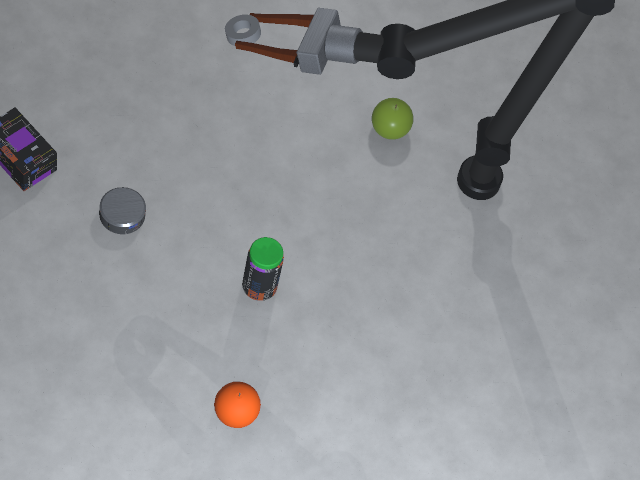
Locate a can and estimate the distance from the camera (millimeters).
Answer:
(122, 210), 3536 millimeters

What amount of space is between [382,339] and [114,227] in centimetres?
53.0

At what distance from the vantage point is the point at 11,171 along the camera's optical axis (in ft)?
11.68

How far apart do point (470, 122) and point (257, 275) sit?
0.60m

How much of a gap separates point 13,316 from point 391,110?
81.6 centimetres

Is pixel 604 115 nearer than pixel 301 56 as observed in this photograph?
No

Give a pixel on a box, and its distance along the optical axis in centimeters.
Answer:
(24,151), 353.9 centimeters

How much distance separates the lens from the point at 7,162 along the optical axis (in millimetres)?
3548

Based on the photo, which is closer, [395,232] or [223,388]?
[223,388]

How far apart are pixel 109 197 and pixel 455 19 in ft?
2.47

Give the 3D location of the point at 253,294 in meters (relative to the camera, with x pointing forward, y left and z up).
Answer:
(3.497, 0.120, -0.099)

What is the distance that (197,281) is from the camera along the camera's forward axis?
138.70 inches

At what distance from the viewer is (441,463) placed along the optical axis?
11.171 feet

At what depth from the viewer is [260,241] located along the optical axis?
3.43 metres

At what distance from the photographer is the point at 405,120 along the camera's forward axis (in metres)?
3.68

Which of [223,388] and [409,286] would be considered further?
[409,286]

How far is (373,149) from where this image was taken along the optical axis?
371.1 centimetres

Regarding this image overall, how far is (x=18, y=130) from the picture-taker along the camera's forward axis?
3.56m

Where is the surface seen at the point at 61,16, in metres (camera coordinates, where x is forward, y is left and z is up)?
(3.773, 0.505, 0.437)
